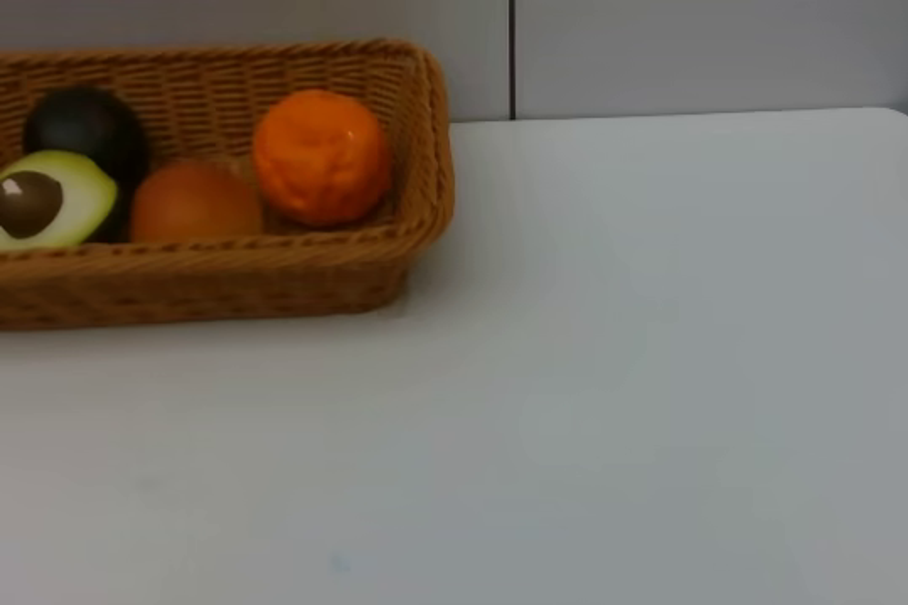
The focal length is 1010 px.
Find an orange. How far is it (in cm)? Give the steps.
Position in the image: (324, 159)
Edge pixels: (255, 158), (389, 158)
Size in the image = 389 - 255 = 134 px
True size ≈ 7.1 cm
Distance = focal length · true size / size in the image = 1010 · 7.1 / 134 = 53.5 cm
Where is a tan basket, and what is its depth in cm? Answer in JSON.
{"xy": [199, 100], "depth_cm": 59.7}
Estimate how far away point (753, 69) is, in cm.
66.7
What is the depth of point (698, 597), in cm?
42.9
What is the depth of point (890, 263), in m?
0.583
